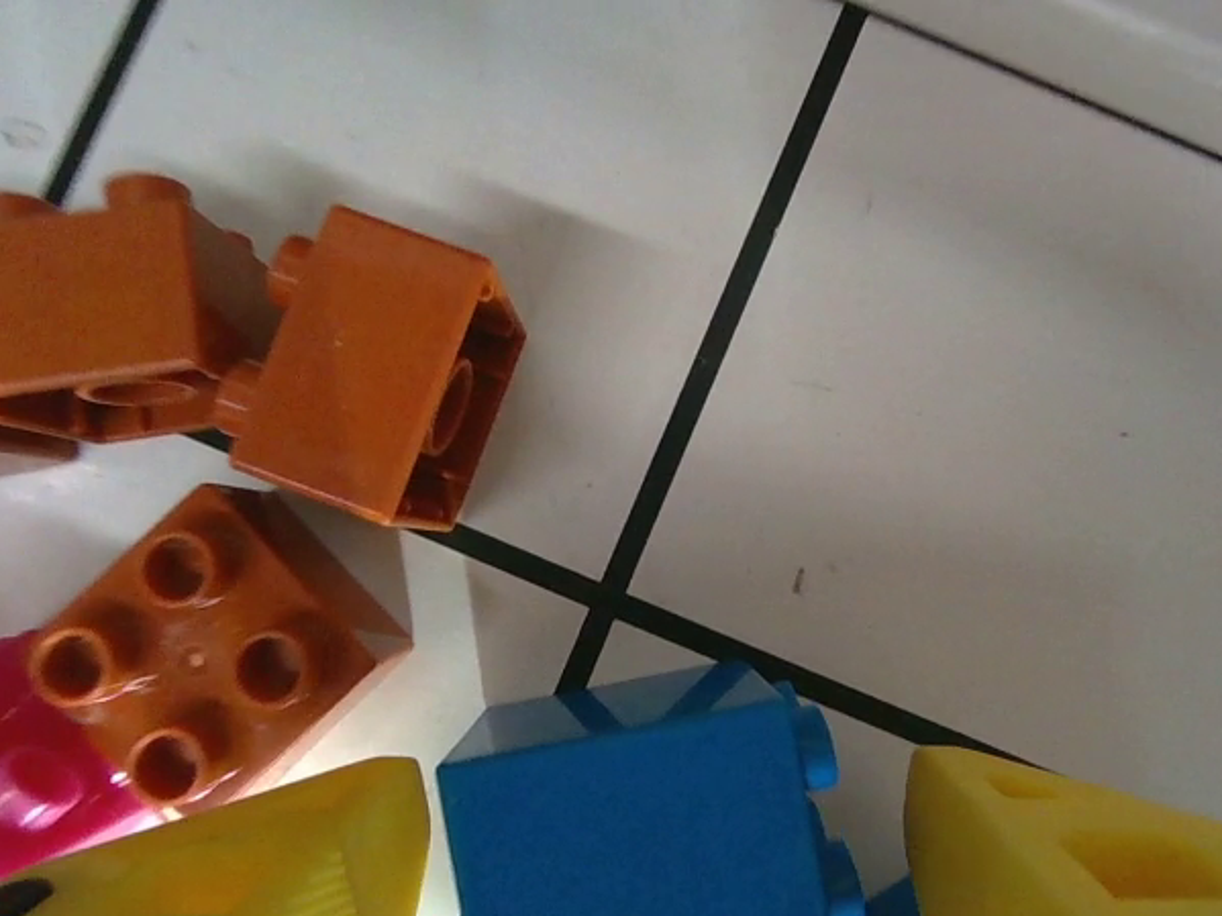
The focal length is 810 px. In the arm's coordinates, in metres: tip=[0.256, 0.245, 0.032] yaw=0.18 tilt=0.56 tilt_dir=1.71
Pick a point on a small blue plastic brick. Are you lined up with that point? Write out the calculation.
Small blue plastic brick: pixel (633, 825)
Spot straight below the gripper: (661, 795)
Error right in the image ≈ -0.003 m
Error up in the image ≈ 0.000 m
Image right, in the arm's axes = (cos(yaw), sin(yaw)) = (cos(0.18), sin(0.18)) = (0.984, 0.179)
Image up, in the arm's axes = (-sin(yaw), cos(yaw)) = (-0.179, 0.984)
Move = error right × image right + error up × image up = -0.003 × (0.984, 0.179) + 0.000 × (-0.179, 0.984) = (-0.003, -0.001) m
Target = tip + move = (0.256, 0.245) + (-0.003, -0.001) = (0.253, 0.244) m
Distance to move = √((-0.003)² + (-0.001)²) = 0.003 m
Lined up (within 0.02 m)? 0.003 < 0.02, so yes
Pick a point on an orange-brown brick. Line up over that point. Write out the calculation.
Orange-brown brick: pixel (225, 641)
Spot straight below the gripper: (661, 795)
Error right in the image ≈ -0.053 m
Error up in the image ≈ 0.019 m
Image right, in the arm's axes = (cos(yaw), sin(yaw)) = (cos(0.18), sin(0.18)) = (0.984, 0.179)
Image up, in the arm's axes = (-sin(yaw), cos(yaw)) = (-0.179, 0.984)
Move = error right × image right + error up × image up = -0.053 × (0.984, 0.179) + 0.019 × (-0.179, 0.984) = (-0.056, 0.009) m
Target = tip + move = (0.256, 0.245) + (-0.056, 0.009) = (0.200, 0.254) m
Distance to move = √((-0.056)² + 0.009²) = 0.057 m
Lined up before the move (within 0.02 m)? 0.057 ≥ 0.02, so no
